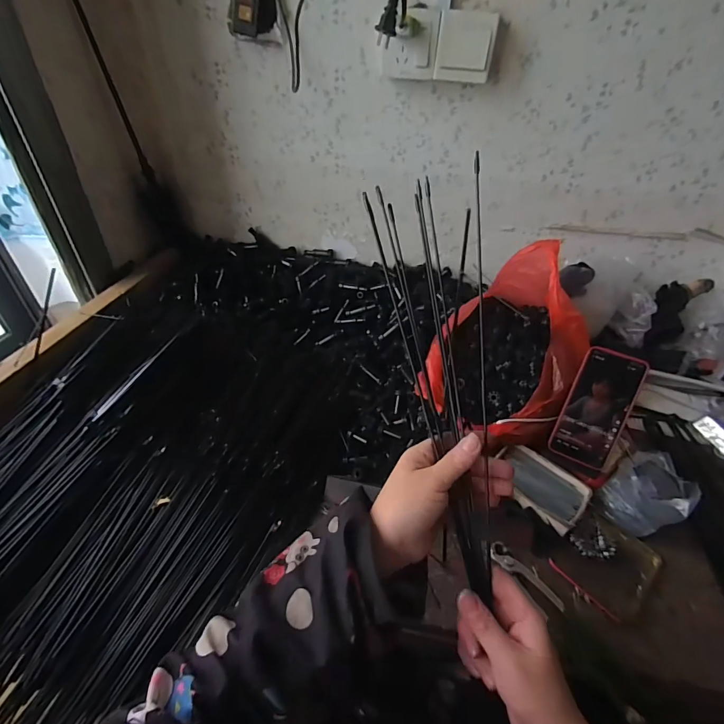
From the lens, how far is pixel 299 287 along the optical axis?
2.826ft

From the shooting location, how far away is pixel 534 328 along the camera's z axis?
639mm

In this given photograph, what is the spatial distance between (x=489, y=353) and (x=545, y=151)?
392mm

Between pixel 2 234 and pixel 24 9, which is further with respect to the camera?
pixel 2 234

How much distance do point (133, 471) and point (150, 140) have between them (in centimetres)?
65.9

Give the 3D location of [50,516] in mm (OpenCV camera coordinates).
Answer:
(-365, 181, 457)

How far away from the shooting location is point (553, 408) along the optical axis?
22.68 inches

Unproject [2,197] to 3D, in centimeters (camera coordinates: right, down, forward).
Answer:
(-67.8, -31.0, 73.4)

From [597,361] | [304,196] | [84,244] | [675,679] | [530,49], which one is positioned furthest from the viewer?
[304,196]

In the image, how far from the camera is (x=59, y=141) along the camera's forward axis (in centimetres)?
64.1

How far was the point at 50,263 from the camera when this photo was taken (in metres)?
0.843

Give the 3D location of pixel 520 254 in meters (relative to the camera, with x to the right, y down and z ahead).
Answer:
(0.253, -0.171, 0.620)

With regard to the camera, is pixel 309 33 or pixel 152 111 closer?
pixel 309 33

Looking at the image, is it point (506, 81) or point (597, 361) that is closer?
point (597, 361)

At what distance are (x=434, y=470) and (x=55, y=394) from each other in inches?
21.54

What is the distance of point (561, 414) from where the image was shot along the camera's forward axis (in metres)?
0.571

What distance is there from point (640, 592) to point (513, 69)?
2.583 ft

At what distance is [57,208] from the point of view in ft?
2.145

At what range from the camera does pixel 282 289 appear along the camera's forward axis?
85.0 centimetres

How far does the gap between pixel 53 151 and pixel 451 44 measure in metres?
0.655

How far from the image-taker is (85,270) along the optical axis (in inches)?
28.54

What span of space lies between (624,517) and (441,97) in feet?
2.390

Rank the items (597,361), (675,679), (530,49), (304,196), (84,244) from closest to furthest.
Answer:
(675,679) → (597,361) → (530,49) → (84,244) → (304,196)
